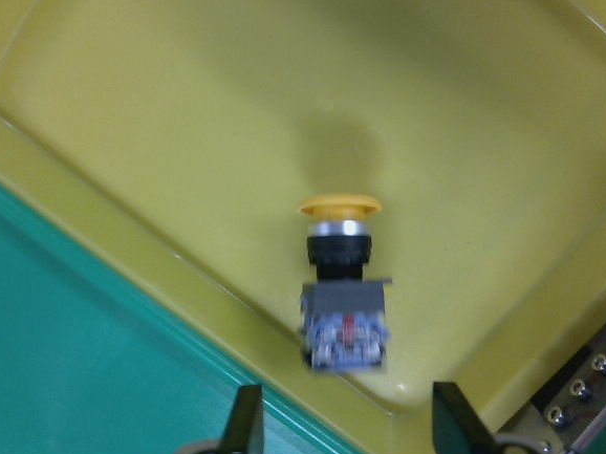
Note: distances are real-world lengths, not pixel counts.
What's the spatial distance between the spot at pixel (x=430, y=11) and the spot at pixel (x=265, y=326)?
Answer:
roughly 17.6 cm
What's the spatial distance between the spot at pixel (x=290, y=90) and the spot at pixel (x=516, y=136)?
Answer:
roughly 11.2 cm
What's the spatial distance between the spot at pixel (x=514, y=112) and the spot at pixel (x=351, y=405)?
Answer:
roughly 17.0 cm
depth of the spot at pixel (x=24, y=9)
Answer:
Somewhere near 23.9 cm.
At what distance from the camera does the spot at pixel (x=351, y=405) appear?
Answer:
Approximately 25.7 cm.
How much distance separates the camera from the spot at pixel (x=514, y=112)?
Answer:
Its depth is about 23.5 cm.
